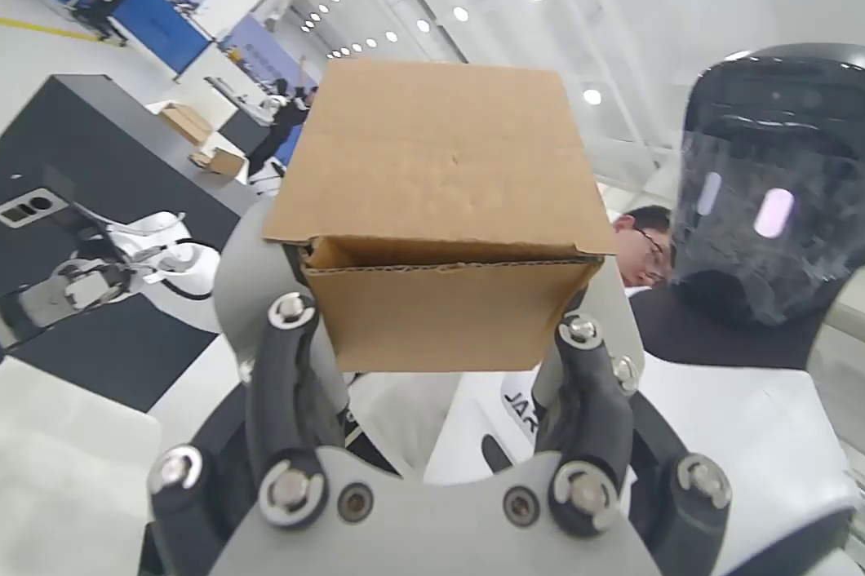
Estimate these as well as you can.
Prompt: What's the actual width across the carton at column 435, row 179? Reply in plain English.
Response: About 8.4 cm across.

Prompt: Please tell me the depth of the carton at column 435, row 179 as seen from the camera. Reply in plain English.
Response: 10.2 cm or so.

